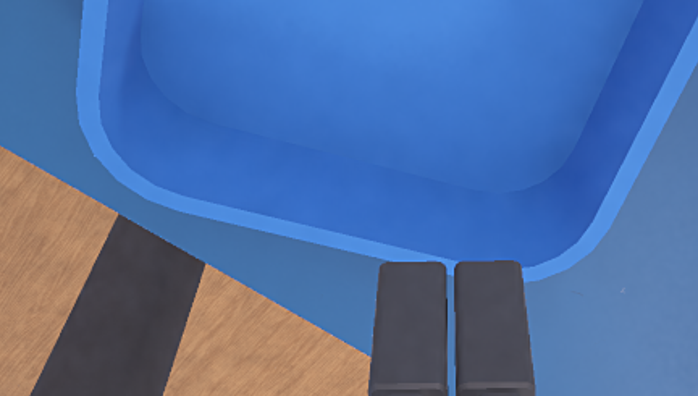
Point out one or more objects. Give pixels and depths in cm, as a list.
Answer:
- tray (412, 16): 29.8 cm

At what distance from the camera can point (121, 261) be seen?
2.496 ft

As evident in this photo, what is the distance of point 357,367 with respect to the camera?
1700 mm

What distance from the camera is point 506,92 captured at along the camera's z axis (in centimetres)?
31.1

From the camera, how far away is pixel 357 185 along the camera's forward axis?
320 millimetres

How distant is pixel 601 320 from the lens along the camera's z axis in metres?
0.374

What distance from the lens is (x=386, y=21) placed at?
11.79 inches

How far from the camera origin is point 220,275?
159.0 centimetres
